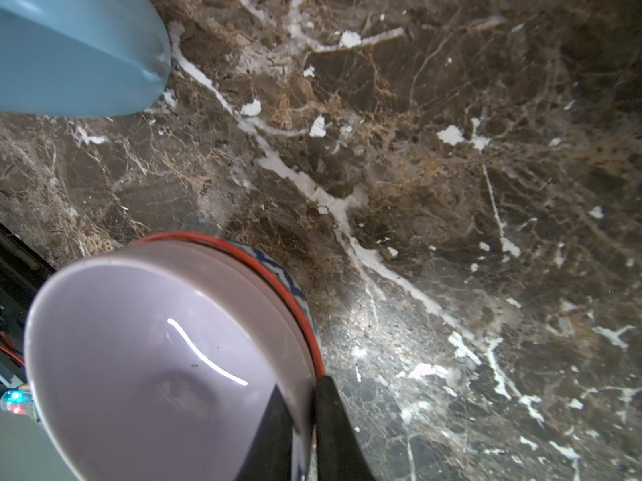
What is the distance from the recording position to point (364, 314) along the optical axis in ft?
0.51

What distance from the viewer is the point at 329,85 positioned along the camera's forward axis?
0.13m

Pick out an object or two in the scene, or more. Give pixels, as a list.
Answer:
- patterned bowl (267,264)

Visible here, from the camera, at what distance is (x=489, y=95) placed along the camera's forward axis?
12.2 cm

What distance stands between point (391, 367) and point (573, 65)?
0.15 metres

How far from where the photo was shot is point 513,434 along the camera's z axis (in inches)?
5.88

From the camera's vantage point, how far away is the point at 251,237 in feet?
0.53

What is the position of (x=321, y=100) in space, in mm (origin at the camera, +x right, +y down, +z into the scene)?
(0, -67, 136)

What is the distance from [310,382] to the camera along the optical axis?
0.09 metres

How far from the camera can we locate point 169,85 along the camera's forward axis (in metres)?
0.15

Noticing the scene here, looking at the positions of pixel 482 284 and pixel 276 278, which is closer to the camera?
pixel 276 278

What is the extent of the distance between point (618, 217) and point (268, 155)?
161 mm

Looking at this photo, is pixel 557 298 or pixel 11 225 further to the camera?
pixel 11 225

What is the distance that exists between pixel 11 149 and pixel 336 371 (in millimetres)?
281

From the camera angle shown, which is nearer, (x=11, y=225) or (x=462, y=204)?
(x=462, y=204)

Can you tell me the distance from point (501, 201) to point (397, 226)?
4.6 centimetres

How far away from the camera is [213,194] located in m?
0.16

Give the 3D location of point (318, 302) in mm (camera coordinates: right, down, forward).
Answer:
(-2, 34, 159)
